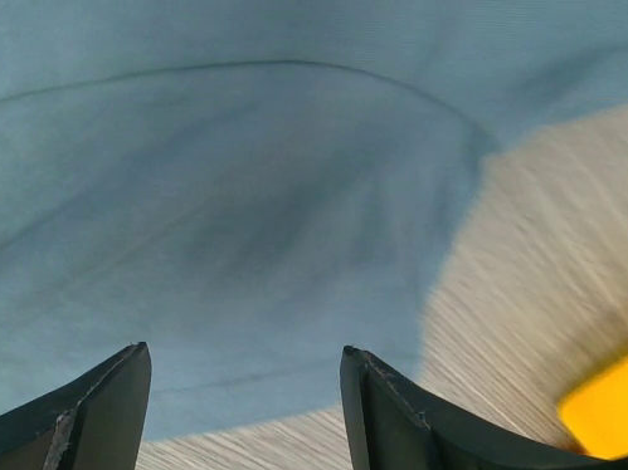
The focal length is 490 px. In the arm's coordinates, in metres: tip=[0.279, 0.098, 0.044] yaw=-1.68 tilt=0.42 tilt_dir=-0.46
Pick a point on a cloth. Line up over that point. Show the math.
Cloth: at (230, 185)
Spot straight below the gripper: (235, 314)
Error right in the picture ≈ -0.001 m
Error up in the picture ≈ 0.046 m
Picture right, in the arm's axes = (cos(yaw), sin(yaw)) = (cos(-1.68), sin(-1.68)) = (-0.109, -0.994)
Picture up, in the arm's axes = (-sin(yaw), cos(yaw)) = (0.994, -0.109)
Move = error right × picture right + error up × picture up = -0.001 × (-0.109, -0.994) + 0.046 × (0.994, -0.109) = (0.046, -0.004) m
New position = tip + move = (0.279, 0.098) + (0.046, -0.004) = (0.325, 0.094) m
Length of the move = √(0.046² + (-0.004)²) = 0.046 m
Lined up to begin with (within 0.02 m)? 0.046 ≥ 0.02, so no
